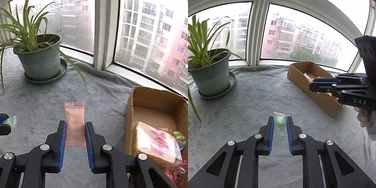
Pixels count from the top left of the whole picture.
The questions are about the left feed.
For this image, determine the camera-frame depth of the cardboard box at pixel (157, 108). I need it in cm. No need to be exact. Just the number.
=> 29
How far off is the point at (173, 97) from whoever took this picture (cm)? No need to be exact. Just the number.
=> 26
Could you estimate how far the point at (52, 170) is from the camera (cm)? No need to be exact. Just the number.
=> 6
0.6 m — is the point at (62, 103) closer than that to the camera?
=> Yes.
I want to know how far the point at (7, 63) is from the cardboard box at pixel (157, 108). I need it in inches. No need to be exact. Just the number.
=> 24
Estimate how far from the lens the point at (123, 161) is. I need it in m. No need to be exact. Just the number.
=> 0.07
